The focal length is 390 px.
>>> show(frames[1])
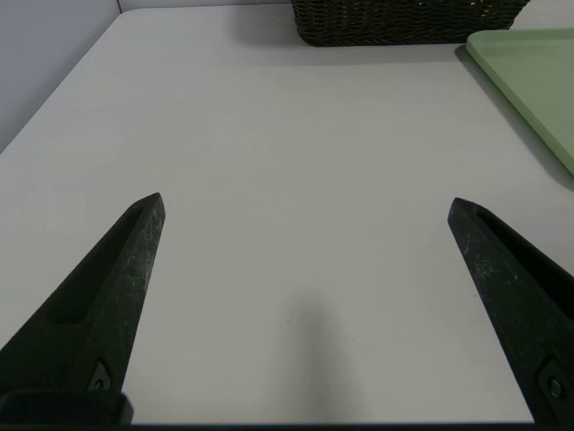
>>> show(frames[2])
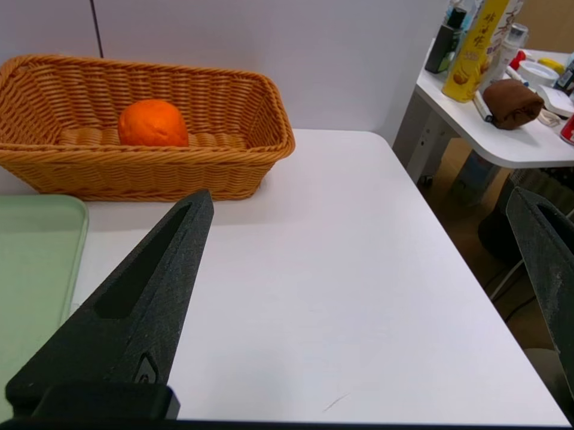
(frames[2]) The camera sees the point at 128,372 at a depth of 0.070 meters.
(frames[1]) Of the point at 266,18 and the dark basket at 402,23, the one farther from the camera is the point at 266,18.
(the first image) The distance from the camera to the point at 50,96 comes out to 0.366 meters.
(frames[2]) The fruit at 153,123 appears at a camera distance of 0.414 meters.
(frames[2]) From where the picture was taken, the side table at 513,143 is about 0.671 meters away.
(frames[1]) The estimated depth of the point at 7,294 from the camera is 0.205 meters.
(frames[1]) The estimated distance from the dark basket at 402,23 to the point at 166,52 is 0.264 meters.
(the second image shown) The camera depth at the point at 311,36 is 0.511 meters.
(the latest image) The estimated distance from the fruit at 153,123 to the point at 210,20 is 0.161 meters.
